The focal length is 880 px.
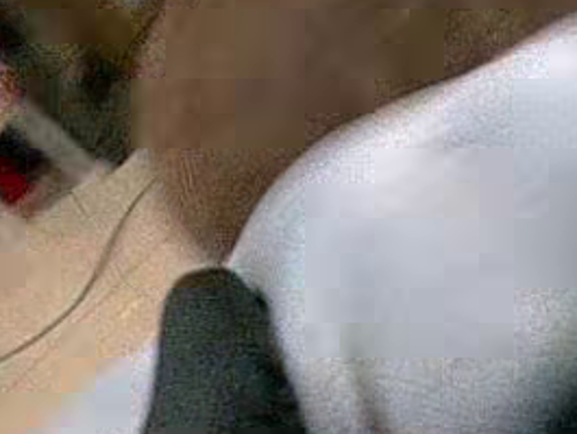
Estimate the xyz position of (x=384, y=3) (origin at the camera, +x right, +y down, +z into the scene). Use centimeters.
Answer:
(6.5, -14.4, 60.4)

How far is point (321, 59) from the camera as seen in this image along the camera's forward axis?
62.9 centimetres

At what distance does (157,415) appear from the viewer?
67 millimetres

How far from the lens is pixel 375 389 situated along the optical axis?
0.06 metres

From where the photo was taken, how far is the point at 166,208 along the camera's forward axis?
710mm

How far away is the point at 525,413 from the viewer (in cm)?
6.1

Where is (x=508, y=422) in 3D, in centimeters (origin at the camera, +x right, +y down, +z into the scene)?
(1.5, 1.4, 6.1)

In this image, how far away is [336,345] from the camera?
67 mm

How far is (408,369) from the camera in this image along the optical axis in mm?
64

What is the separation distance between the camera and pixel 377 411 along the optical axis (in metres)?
0.06

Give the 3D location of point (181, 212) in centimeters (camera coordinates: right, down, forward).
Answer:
(-8.3, -0.2, 69.6)

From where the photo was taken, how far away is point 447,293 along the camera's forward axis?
65mm
